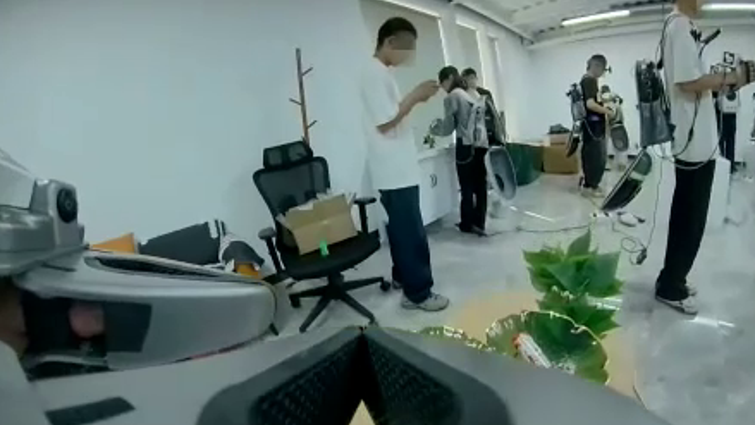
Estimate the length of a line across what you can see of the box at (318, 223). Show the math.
Physical size ≈ 34.3 cm
Opposite edges: (292, 234), (350, 212)
Apparent size = √((350 − 292)² + (234 − 212)²) = 62 px
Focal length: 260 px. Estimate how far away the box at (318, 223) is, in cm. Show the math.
Depth = focal length × physical size ÷ apparent size = 260 × 34.3 ÷ 62 = 143.8 cm
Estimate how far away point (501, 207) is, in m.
2.509
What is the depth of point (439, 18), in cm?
305.7
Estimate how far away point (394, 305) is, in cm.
150.6
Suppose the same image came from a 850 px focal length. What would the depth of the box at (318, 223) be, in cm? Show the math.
Depth = focal length × physical size ÷ apparent size = 850 × 34.3 ÷ 62 = 470.2 cm
